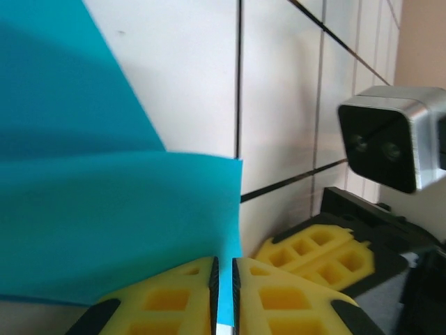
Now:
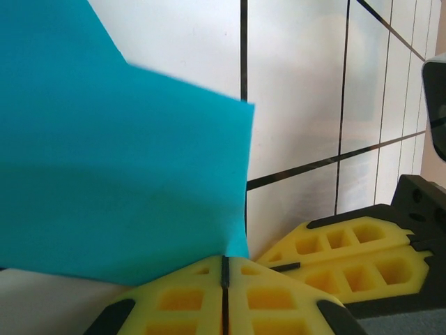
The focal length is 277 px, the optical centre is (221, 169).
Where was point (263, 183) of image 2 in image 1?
[253, 196]
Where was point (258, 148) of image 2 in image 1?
[250, 166]
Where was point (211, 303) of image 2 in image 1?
on the gripper
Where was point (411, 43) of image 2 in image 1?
[374, 67]
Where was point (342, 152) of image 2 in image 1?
[317, 166]
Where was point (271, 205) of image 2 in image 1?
[260, 214]
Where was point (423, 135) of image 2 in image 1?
hidden
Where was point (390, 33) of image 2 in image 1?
[356, 60]
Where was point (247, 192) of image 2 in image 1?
[240, 204]
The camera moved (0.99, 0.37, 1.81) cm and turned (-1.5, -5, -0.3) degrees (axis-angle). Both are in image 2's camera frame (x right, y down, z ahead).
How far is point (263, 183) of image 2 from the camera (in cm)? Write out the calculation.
Same point in image 1: (253, 196)
Lens distortion: small
With the camera's turn undone = (253, 196) rotated by (1.5, 5, 0.3) degrees = (278, 189)
Disparity in x = 278 - 263 = 15 px
Pixels from centre = 278 - 221 = 57 px
Depth = (focal length * move right - pixels from centre * move ahead) / disparity = (277 * 0.99 - 57 * 1.81) / 15 = (274.23 - 103.17) / 15 = 171.06 / 15 = 11.4 cm
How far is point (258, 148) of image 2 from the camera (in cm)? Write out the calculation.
Same point in image 1: (250, 166)
Lens distortion: small
With the camera's turn undone = (250, 166) rotated by (1.5, 5, 0.3) degrees = (275, 159)
Disparity in x = 275 - 258 = 17 px
Pixels from centre = 275 - 221 = 54 px
Depth = (focal length * move right - pixels from centre * move ahead) / disparity = (277 * 0.99 - 54 * 1.81) / 17 = (274.23 - 97.74) / 17 = 176.49 / 17 = 10.4 cm
